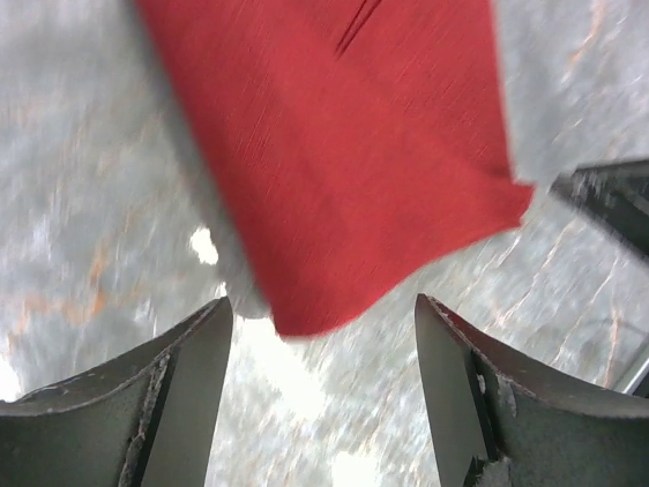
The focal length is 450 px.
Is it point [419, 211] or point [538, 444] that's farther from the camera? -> The farther one is point [419, 211].
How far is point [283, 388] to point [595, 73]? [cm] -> Estimated: 36.6 cm.
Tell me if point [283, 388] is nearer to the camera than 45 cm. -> Yes
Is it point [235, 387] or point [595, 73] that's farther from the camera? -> Point [595, 73] is the farther one.
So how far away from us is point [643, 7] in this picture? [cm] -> Depth: 42.0 cm.
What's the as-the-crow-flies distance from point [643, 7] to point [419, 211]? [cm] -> I'd say 34.9 cm.
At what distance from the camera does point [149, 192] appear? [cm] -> Maybe 20.9 cm.
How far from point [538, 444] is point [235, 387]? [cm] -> 19.1 cm
